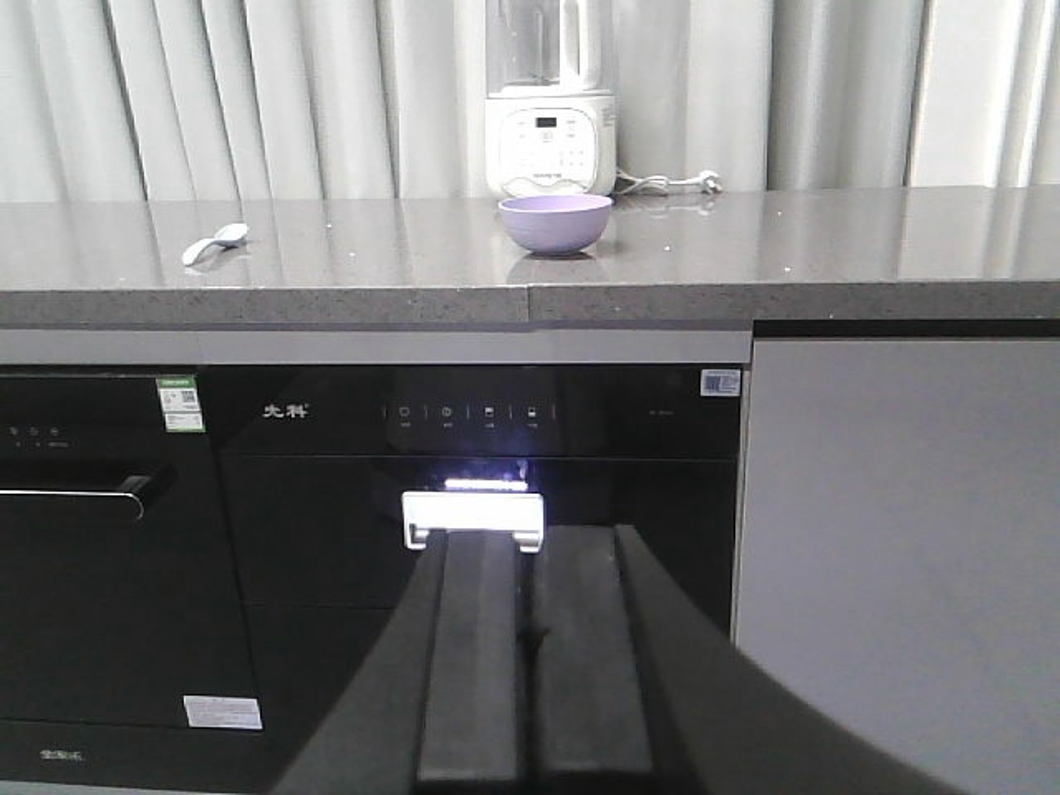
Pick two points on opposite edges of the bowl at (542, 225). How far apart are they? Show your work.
Actual span ≈ 11.8 cm
Edge pixels: (504, 225), (607, 225)
Apparent span = 607 - 504 = 103 px
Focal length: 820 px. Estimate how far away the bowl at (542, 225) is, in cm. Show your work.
Distance from the camera = focal length * actual span / apparent span = 820 * 11.8 / 103 = 93.9 cm
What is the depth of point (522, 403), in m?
0.897
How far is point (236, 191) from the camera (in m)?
1.509
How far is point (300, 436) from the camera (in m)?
0.938
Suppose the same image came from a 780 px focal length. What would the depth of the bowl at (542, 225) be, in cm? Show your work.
Distance from the camera = focal length * actual span / apparent span = 780 * 11.8 / 103 = 89.4 cm
